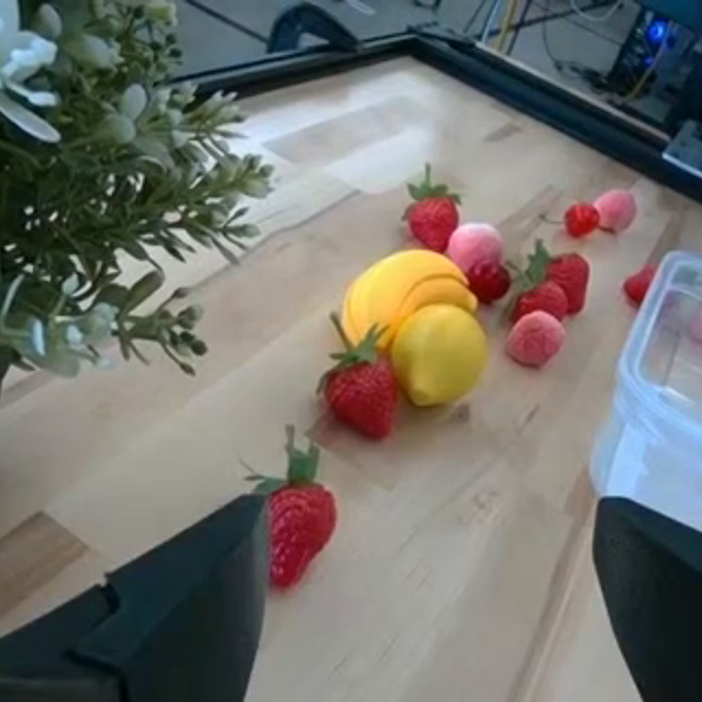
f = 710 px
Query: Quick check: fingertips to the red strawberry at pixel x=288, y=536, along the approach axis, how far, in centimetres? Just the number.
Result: 10.3
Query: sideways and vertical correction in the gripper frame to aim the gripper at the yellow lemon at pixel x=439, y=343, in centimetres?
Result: 2.0 to the right, 2.7 down
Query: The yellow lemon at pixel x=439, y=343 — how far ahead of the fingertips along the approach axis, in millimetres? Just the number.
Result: 207
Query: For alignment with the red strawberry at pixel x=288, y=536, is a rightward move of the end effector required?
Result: No.
